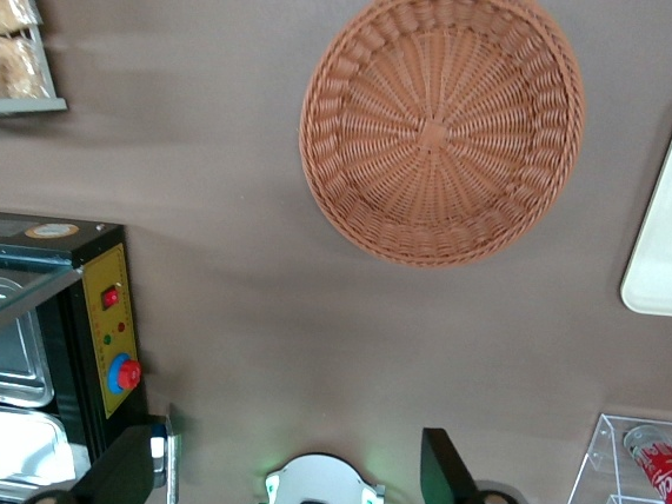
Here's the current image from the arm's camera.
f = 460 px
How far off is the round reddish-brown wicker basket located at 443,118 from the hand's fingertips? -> 44.9 centimetres
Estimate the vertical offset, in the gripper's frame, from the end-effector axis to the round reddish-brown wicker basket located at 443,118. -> 18.3 centimetres up
